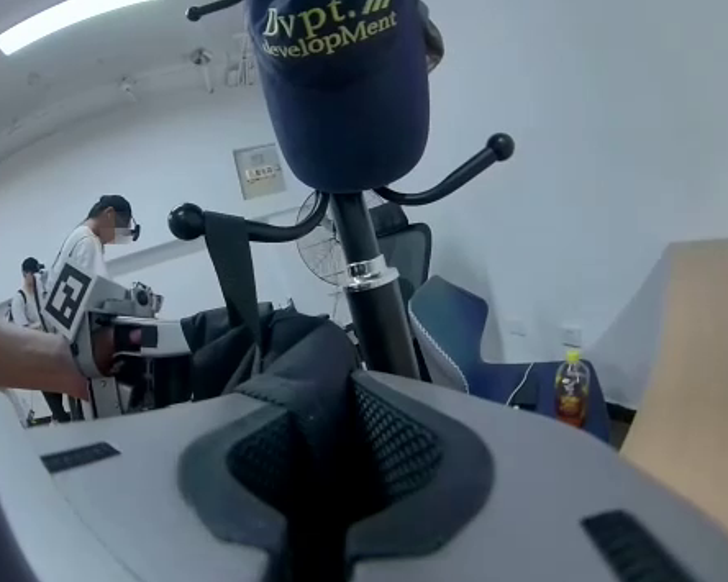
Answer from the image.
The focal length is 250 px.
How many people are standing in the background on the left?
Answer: Two people are standing in the background on the left.
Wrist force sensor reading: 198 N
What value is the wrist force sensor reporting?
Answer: The wrist force sensor is reporting 198 N.
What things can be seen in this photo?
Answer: In view are a cap on a black stand, a dark bag or cloth with a strap, a fan, chairs, a bottle with a yellow lid, a sign on the wall, people and a black-and-white square marker.
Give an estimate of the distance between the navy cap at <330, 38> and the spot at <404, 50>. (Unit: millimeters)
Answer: approximately 50 mm
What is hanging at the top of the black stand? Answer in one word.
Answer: Cap
